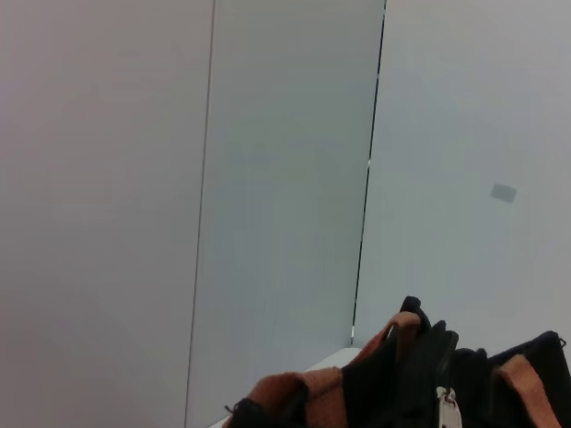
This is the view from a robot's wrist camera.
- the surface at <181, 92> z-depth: 18.7 in
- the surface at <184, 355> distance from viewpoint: 21.0 in
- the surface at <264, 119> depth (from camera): 23.3 in
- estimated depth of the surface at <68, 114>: 15.1 in
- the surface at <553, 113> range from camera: 29.1 in
